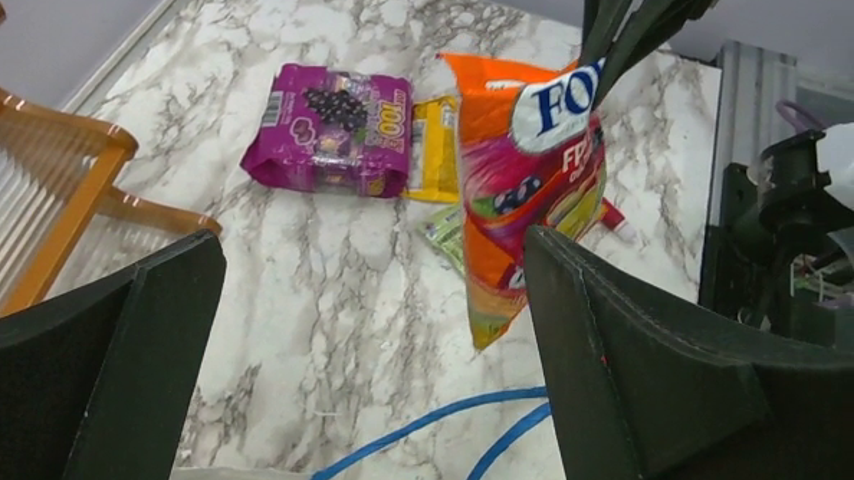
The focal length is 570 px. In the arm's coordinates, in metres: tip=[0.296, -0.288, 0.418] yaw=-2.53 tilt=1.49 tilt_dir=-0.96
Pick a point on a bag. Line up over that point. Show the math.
Bag: pixel (529, 130)
Where the gripper would land: (376, 461)
Offset right in the picture: about 0.064 m
Offset up in the picture: about 0.077 m
Picture right, in the arm's axes = (cos(yaw), sin(yaw)) = (cos(-2.53), sin(-2.53)) = (-0.819, -0.574)
Picture up, in the arm's axes = (-sin(yaw), cos(yaw)) = (0.574, -0.819)
Move = offset right * picture right + offset up * picture up = 0.064 * (-0.819, -0.574) + 0.077 * (0.574, -0.819) = (-0.008, -0.100) m
Target = tip + move = (0.296, -0.288) + (-0.008, -0.100) = (0.288, -0.388) m
Distance to move = sqrt((-0.008)^2 + (-0.100)^2) = 0.100 m
Already lined up (within 0.02 m)? 0.100 >= 0.02, so no
